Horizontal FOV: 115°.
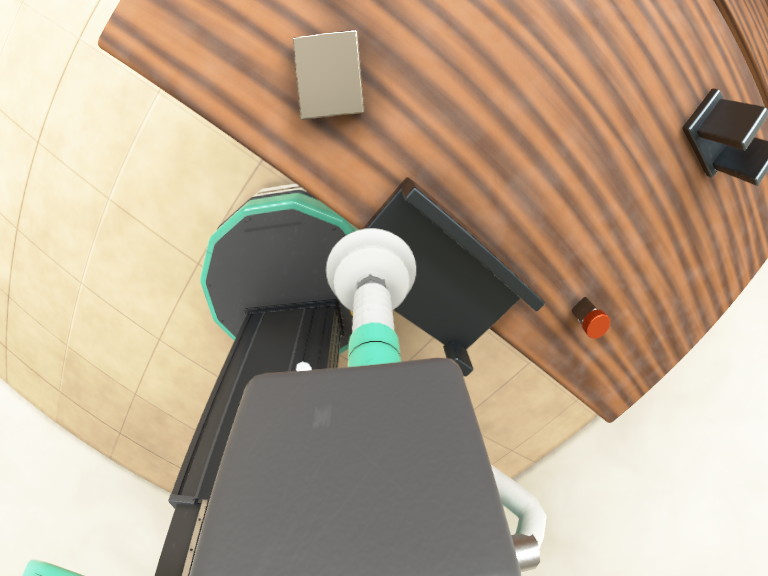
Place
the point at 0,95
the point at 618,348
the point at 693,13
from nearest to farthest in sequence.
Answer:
1. the point at 693,13
2. the point at 618,348
3. the point at 0,95

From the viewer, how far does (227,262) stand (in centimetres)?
103.4

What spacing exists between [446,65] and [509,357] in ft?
4.58

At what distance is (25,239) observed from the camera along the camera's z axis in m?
1.18

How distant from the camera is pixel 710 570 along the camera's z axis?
0.82 metres

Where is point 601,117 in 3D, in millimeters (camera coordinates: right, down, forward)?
(274, -215, 394)

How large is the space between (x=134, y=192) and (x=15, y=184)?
0.70m

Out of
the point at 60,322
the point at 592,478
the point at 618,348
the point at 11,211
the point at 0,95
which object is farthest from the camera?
the point at 592,478

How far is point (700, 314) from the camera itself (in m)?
0.55

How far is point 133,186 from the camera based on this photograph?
3.735ft

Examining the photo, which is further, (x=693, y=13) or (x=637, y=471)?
(x=637, y=471)

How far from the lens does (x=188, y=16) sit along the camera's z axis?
1.045 ft

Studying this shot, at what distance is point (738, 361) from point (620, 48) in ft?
5.83

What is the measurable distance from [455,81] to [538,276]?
278mm

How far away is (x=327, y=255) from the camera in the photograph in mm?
1040

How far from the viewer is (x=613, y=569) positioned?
3.892ft

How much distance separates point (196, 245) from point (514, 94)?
120.9 centimetres

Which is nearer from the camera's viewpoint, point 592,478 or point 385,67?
point 385,67

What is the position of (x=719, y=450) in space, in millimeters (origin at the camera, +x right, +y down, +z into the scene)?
(1481, 717, 1115)

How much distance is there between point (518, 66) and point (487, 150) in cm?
10.9

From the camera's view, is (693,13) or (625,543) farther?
(625,543)

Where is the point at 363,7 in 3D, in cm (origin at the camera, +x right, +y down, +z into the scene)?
(-2.2, -30.1, 33.3)

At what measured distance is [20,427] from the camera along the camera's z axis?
1.50m
